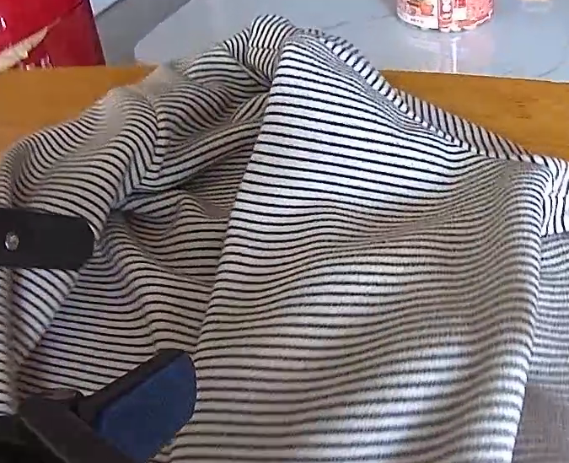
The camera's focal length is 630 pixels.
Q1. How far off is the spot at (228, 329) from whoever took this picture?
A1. ~212 millimeters

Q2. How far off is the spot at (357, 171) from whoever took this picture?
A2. ~246 millimeters

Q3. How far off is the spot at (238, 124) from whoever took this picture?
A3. ~321 millimeters

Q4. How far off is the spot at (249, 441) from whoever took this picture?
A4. ~180 millimeters

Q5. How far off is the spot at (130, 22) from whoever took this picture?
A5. ~2038 millimeters

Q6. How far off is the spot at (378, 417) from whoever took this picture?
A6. ~172 millimeters

